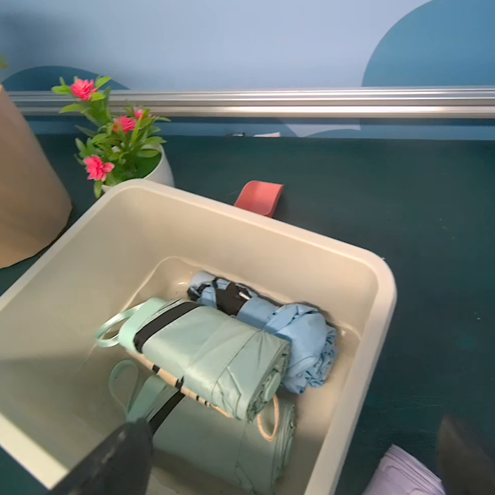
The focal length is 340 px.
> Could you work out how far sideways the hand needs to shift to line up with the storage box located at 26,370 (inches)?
Estimate: 9.7 inches to the left.
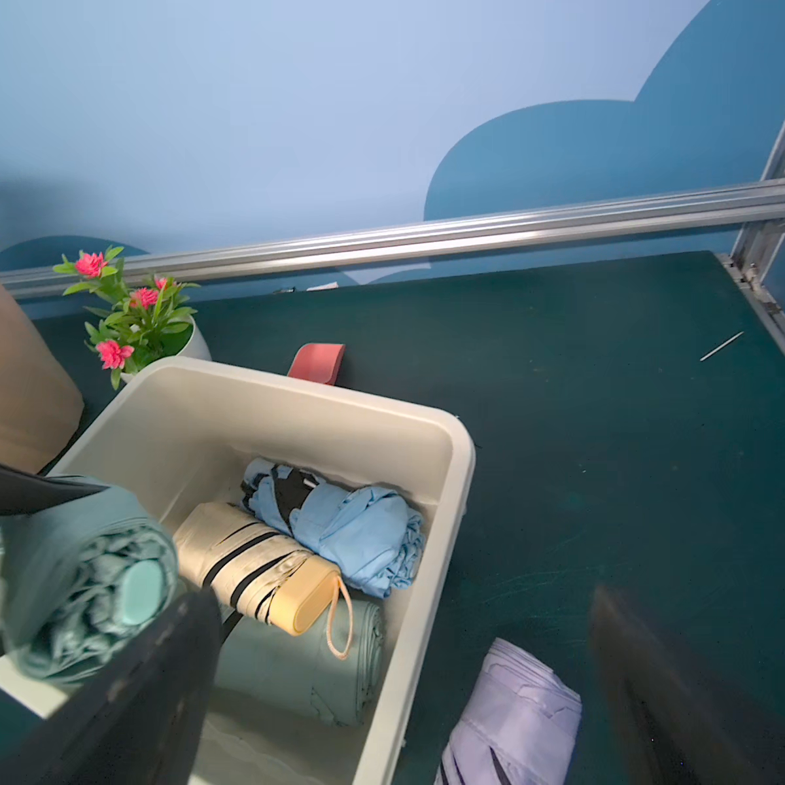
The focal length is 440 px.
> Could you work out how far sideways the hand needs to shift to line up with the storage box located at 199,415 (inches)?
Estimate: 7.4 inches to the left.
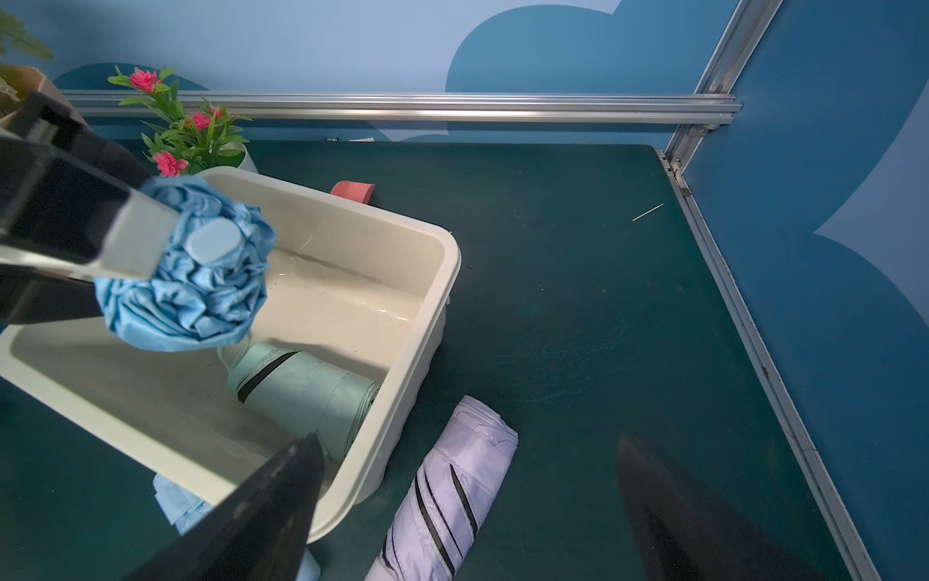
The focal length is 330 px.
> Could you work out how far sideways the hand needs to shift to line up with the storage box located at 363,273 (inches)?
Estimate: 4.7 inches to the left.
